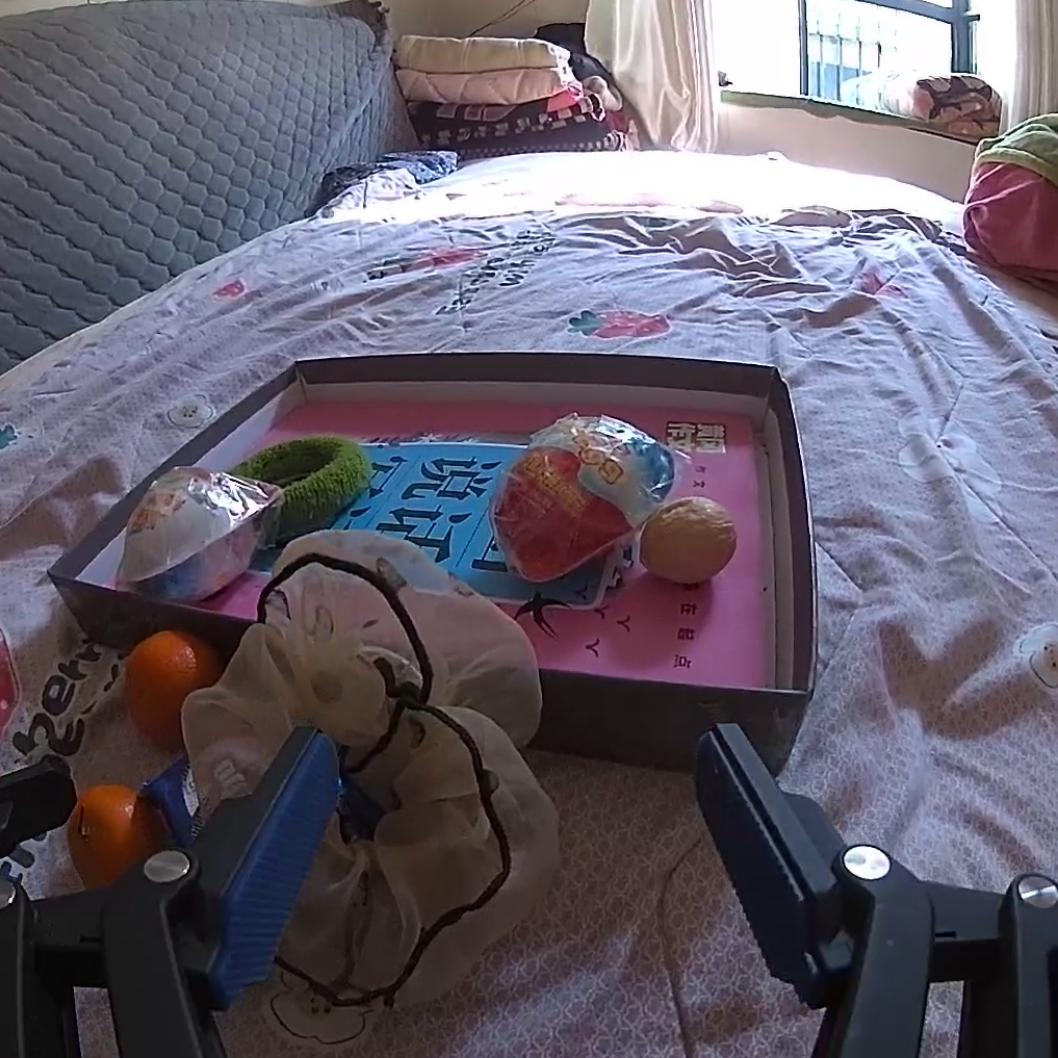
Please state where the green scrunchie is relative to the camera as three numbers (x, y, z) in centimetres, using axes x right, y down, z forward.
Answer:
(-9.0, -4.2, 27.8)
Where would the red-wrapped snack be in the camera's coordinate system (x right, y down, z forward)? Give x, y, z in centimetres.
Answer:
(2.2, -2.9, 21.3)
